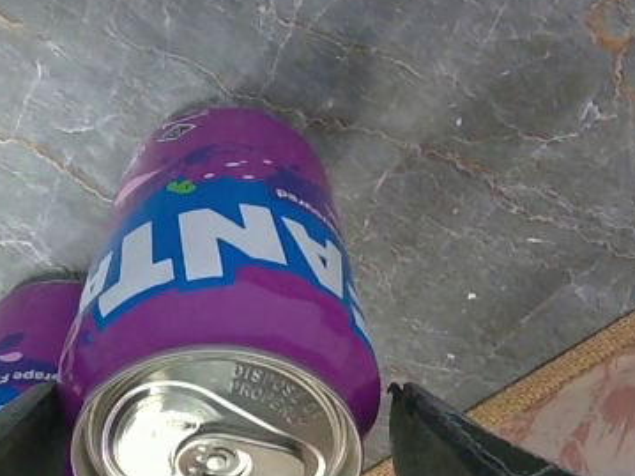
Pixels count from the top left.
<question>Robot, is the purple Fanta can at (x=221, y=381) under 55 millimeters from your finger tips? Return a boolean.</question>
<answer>true</answer>
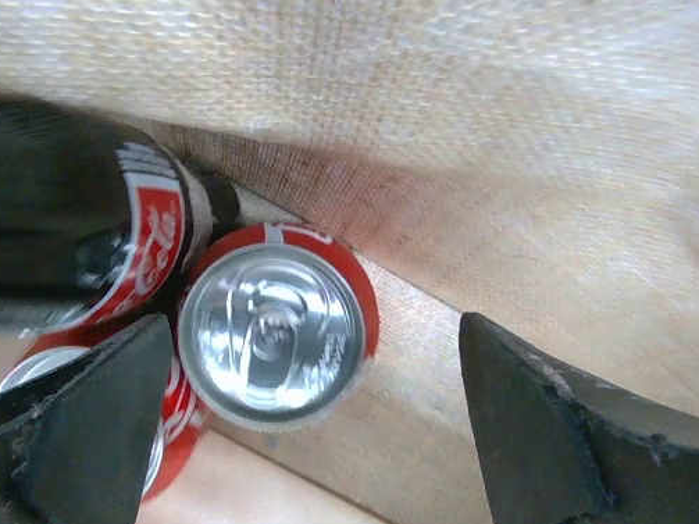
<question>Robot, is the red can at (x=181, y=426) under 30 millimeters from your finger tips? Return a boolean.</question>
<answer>false</answer>
